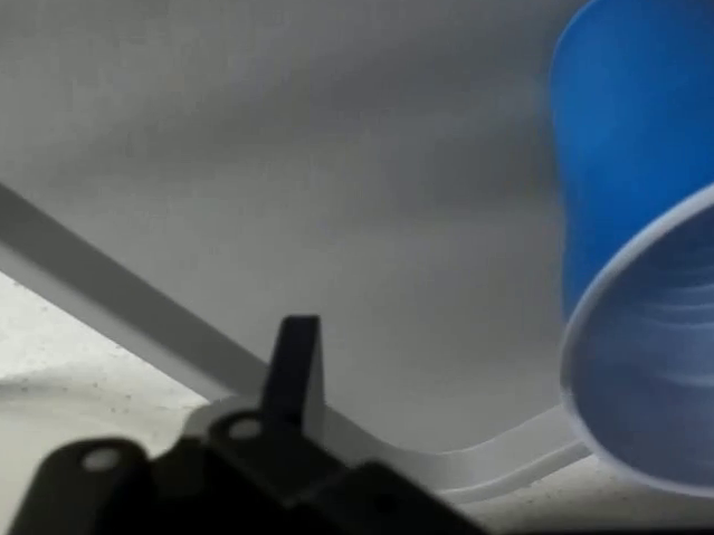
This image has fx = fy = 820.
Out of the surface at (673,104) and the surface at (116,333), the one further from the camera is the surface at (116,333).
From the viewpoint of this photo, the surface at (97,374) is 34 cm away.
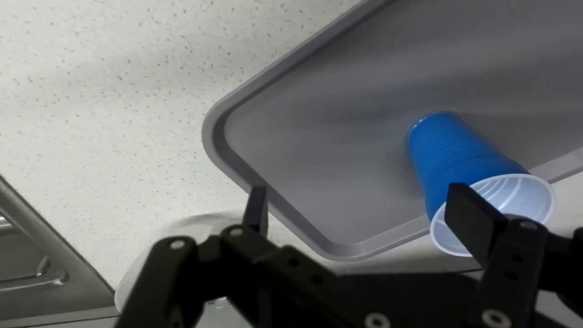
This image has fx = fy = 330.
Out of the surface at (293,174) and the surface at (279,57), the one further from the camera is the surface at (293,174).
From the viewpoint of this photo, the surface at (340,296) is 8 cm away.
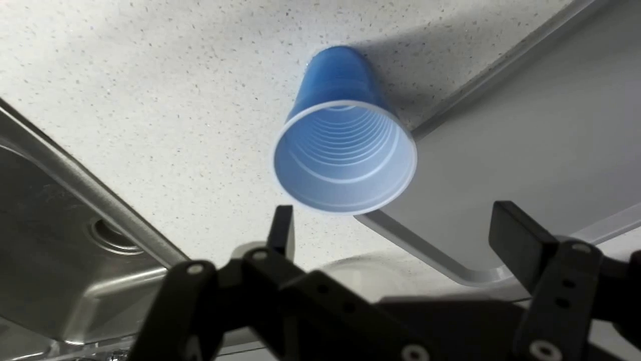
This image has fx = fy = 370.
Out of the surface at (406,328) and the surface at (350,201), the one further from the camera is the surface at (350,201).
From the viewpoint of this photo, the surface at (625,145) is 36 cm away.
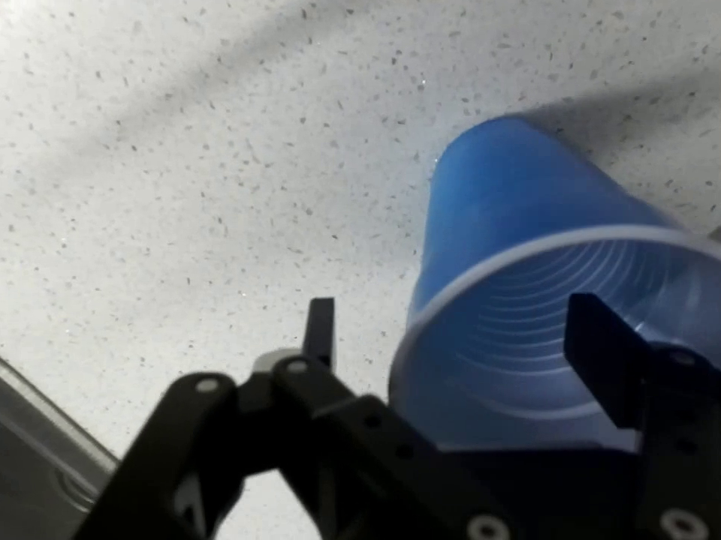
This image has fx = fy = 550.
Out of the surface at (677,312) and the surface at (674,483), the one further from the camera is the surface at (677,312).
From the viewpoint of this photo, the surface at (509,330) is 20 cm away.
